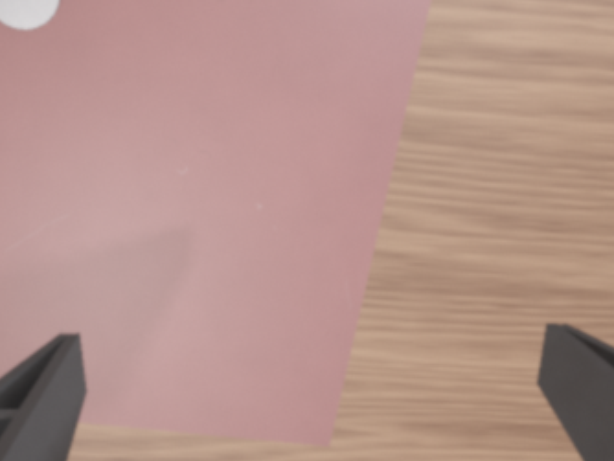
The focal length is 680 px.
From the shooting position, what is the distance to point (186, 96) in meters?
0.227

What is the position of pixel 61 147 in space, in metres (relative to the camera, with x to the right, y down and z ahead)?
(-0.085, -0.029, 0.228)

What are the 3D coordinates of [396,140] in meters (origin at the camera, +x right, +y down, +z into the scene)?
(0.030, -0.031, 0.242)

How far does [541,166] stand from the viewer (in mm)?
252

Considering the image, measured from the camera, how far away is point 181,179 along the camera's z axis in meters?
0.238

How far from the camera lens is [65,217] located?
0.238 m

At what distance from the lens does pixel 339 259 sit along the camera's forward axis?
0.256 m

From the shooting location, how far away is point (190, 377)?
0.879 feet

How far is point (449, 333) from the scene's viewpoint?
27.4cm

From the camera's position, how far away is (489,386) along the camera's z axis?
0.285 meters

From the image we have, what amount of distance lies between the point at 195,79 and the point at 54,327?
11.0 cm

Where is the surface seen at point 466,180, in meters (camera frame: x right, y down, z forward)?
(0.056, -0.018, 0.251)

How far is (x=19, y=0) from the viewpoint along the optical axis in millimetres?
208
